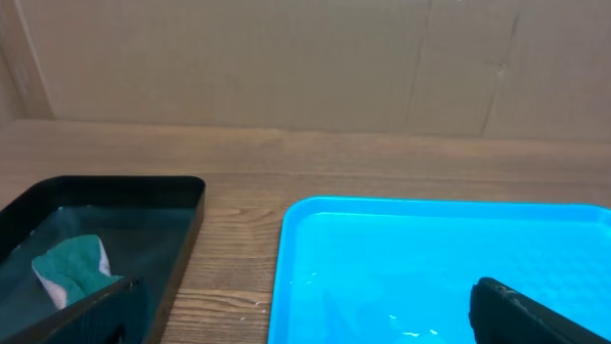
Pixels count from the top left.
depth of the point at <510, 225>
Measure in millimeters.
382 millimeters
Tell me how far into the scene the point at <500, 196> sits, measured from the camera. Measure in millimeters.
440 millimeters
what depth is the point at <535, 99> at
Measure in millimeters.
575 millimeters
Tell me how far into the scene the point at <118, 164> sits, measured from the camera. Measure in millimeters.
491 millimeters
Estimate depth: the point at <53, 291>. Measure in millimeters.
266 millimeters
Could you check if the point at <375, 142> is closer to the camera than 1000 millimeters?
Yes
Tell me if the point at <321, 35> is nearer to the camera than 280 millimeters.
No
